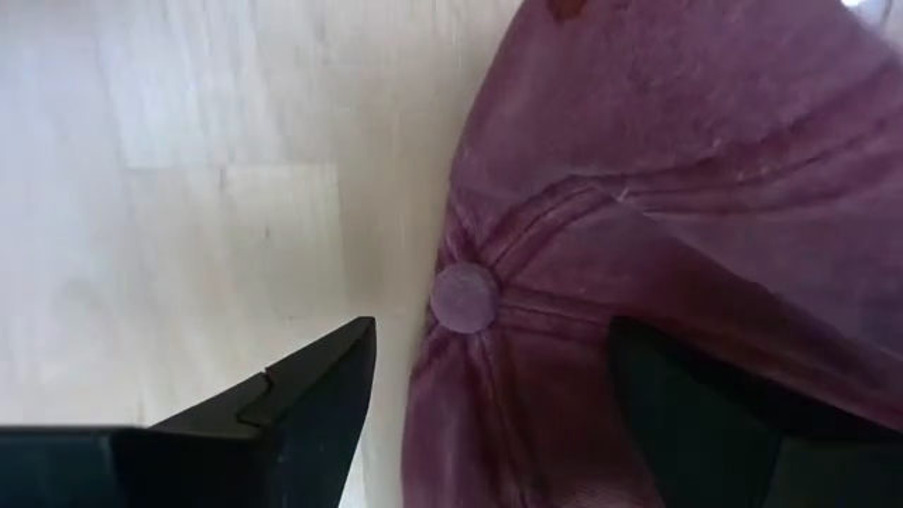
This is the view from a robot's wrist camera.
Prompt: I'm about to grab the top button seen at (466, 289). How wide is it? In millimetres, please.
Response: approx. 16 millimetres

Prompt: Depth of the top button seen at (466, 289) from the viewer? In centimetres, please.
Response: approx. 10.9 centimetres

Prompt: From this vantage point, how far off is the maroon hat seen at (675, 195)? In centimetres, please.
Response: approx. 9.7 centimetres

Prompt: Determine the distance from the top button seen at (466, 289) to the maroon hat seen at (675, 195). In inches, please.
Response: approx. 2.0 inches

